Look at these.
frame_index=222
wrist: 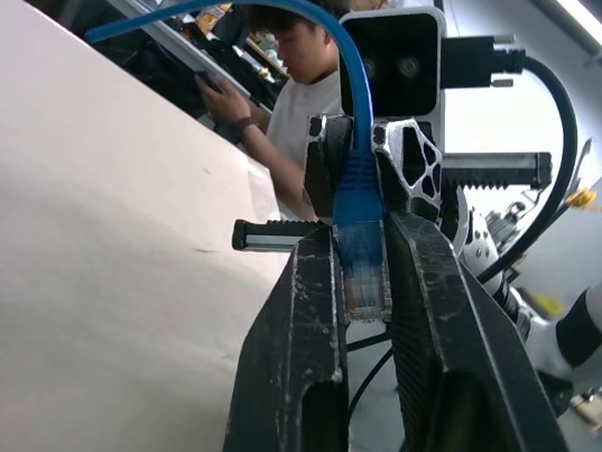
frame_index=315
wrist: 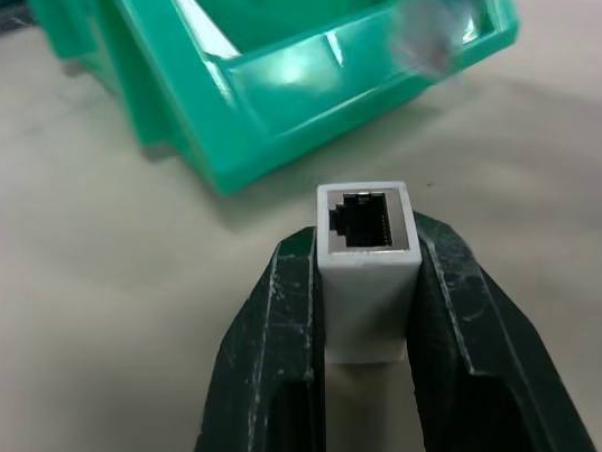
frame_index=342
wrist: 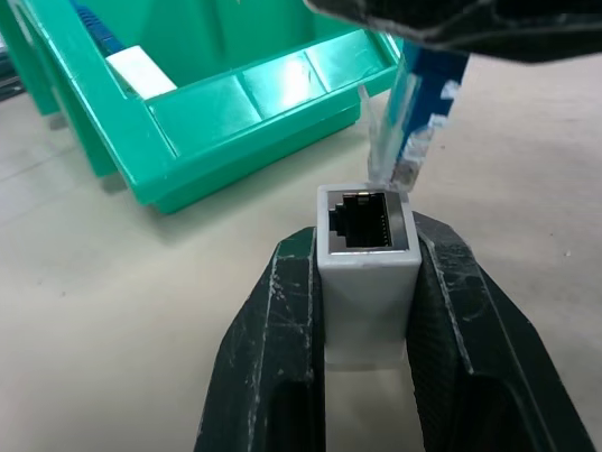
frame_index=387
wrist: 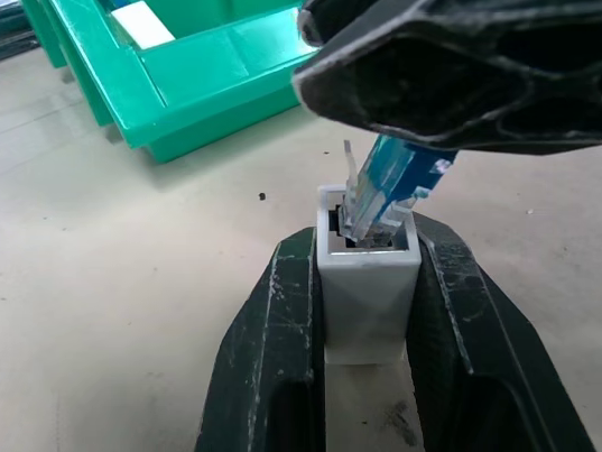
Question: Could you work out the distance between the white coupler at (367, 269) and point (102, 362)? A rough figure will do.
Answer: around 7 cm

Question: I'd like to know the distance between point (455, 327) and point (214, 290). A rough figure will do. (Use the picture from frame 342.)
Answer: around 8 cm

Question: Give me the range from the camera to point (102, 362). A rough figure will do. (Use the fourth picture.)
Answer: around 11 cm

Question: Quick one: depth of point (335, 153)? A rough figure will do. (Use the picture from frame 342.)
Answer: around 18 cm

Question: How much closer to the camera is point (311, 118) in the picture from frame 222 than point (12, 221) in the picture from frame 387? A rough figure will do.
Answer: 5 cm

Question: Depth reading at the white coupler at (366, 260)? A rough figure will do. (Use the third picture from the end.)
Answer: around 7 cm

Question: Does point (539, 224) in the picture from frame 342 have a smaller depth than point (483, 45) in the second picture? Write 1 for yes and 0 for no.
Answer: 1

